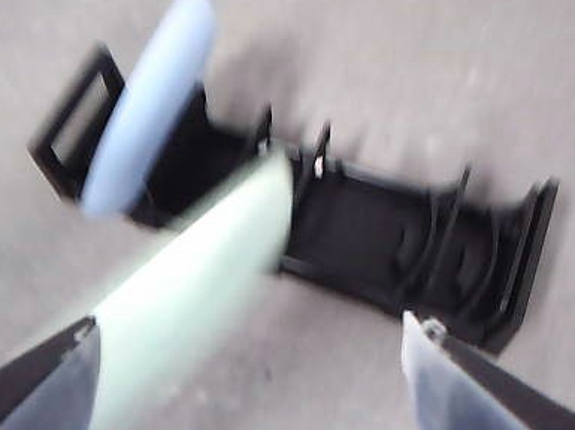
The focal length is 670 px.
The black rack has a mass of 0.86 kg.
fingers to the rack at (417, 242) how far
Answer in a sentence.
From the fingertips, the distance to the rack at (417, 242) comes to 439mm.
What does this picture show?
A blurry view from a gripper shows a black rack on a grey surface, with a blue plate standing in it and a pale green plate close to the camera.
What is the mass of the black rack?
The black rack has a mass of 0.86 kg.
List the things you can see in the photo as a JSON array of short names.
["blue plate", "pale green plate", "black rack", "gripper fingers", "grey surface"]
Is the blue plate at (150, 102) sitting left or right of the fingertips? Answer in a sentence.
Relative to the gripper, the blue plate at (150, 102) is on the left.
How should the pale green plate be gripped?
By its rim, gently but firmly
